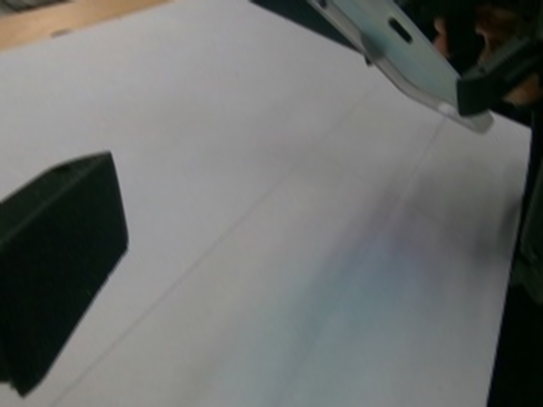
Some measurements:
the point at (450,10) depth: 24.0 centimeters
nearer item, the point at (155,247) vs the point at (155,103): the point at (155,247)
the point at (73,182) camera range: 7.5 centimeters
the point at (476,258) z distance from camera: 32.6 centimeters
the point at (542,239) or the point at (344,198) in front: the point at (542,239)
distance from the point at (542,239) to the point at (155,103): 36.7 centimeters
